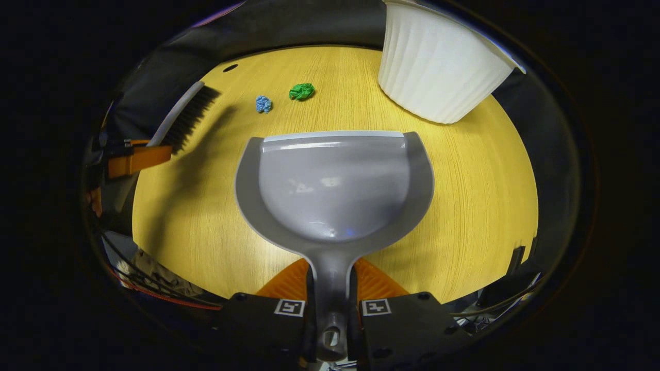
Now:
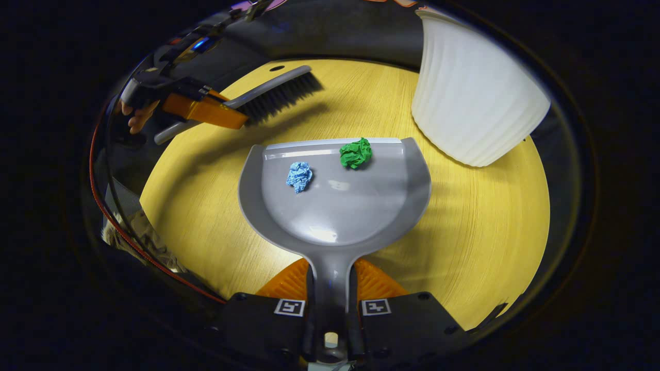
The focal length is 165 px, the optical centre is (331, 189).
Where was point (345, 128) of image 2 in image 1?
[323, 109]
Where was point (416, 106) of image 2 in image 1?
[384, 80]
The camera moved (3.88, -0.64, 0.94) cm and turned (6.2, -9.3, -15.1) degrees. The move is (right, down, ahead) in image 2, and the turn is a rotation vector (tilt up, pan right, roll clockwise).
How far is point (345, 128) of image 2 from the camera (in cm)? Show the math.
In image 1: (323, 109)
Lens distortion: too large to triangulate
Depth: about 22.3 cm
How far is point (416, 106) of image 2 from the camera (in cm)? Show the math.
In image 1: (384, 80)
Lens distortion: too large to triangulate
Depth: about 18.9 cm
